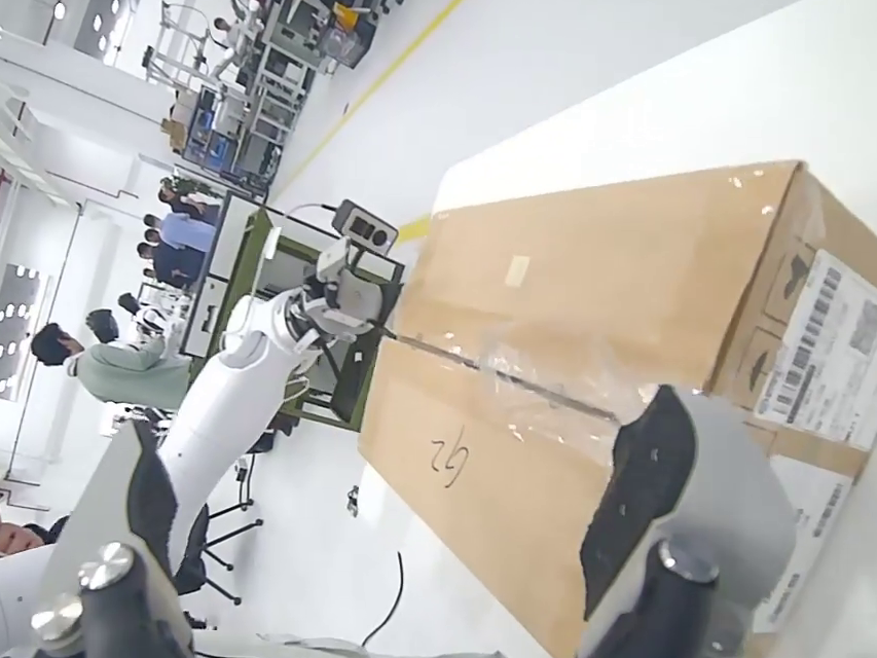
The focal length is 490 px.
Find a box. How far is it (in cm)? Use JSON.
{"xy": [537, 316], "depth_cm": 30.8}
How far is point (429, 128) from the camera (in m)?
2.62
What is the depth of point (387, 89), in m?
3.42
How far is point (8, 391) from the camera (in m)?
5.50
